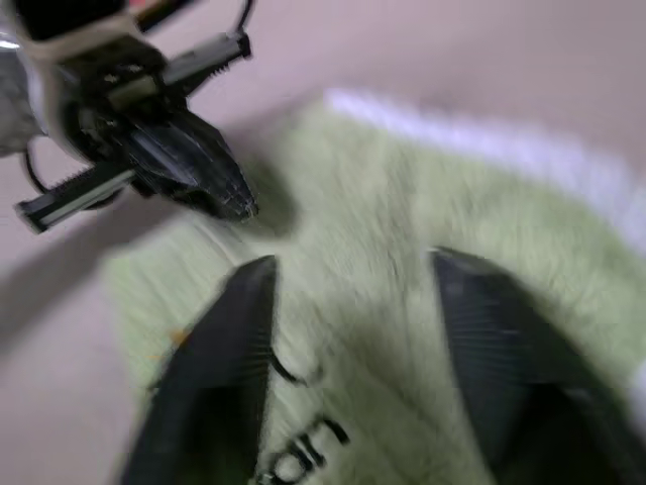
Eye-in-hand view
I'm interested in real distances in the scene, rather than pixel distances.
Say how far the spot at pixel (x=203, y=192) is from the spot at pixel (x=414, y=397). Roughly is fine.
Roughly 10 centimeters
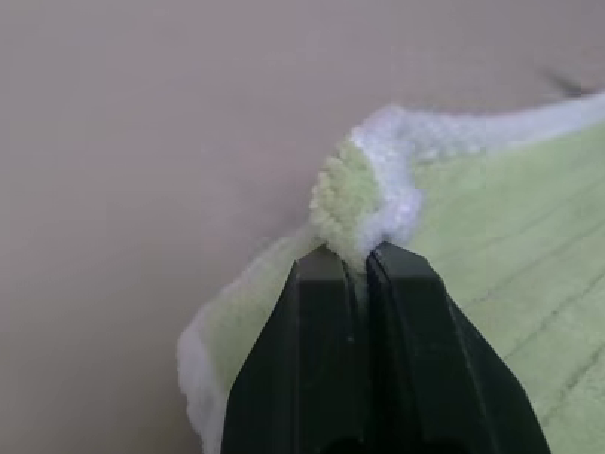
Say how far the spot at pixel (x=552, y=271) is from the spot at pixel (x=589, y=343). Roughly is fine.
Roughly 2 centimeters
